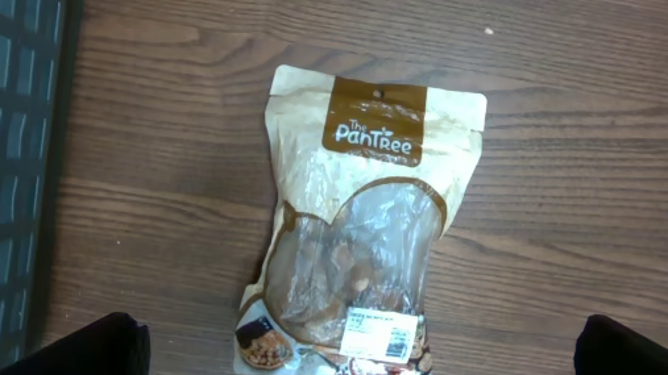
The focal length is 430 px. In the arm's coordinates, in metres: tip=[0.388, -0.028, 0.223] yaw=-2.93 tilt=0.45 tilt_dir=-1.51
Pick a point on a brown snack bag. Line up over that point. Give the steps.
Brown snack bag: at (377, 142)
Spot straight below the gripper: (328, 235)
Error right in the image ≈ 0.033 m
Error up in the image ≈ 0.063 m
Image right, in the arm's axes = (cos(yaw), sin(yaw)) = (cos(-2.93), sin(-2.93)) = (-0.978, -0.210)
Image up, in the arm's axes = (-sin(yaw), cos(yaw)) = (0.210, -0.978)
Move = error right * image right + error up * image up = 0.033 * (-0.978, -0.210) + 0.063 * (0.210, -0.978) = (-0.019, -0.069) m
Target = tip + move = (0.388, -0.028) + (-0.019, -0.069) = (0.369, -0.097) m
Length of the move = sqrt((-0.019)^2 + (-0.069)^2) = 0.072 m
Lined up to begin with (within 0.02 m)? 0.072 >= 0.02, so no
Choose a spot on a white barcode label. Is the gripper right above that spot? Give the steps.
White barcode label: at (380, 332)
Spot straight below the gripper: (328, 235)
Error right in the image ≈ 0.036 m
Error up in the image ≈ -0.067 m
Image right, in the arm's axes = (cos(yaw), sin(yaw)) = (cos(-2.93), sin(-2.93)) = (-0.978, -0.210)
Image up, in the arm's axes = (-sin(yaw), cos(yaw)) = (0.210, -0.978)
Move = error right * image right + error up * image up = 0.036 * (-0.978, -0.210) + (-0.067) * (0.210, -0.978) = (-0.049, 0.058) m
Target = tip + move = (0.388, -0.028) + (-0.049, 0.058) = (0.339, 0.030) m
Length of the move = sqrt((-0.049)^2 + 0.058^2) = 0.076 m
Lined up (within 0.02 m)? 0.076 >= 0.02, so no
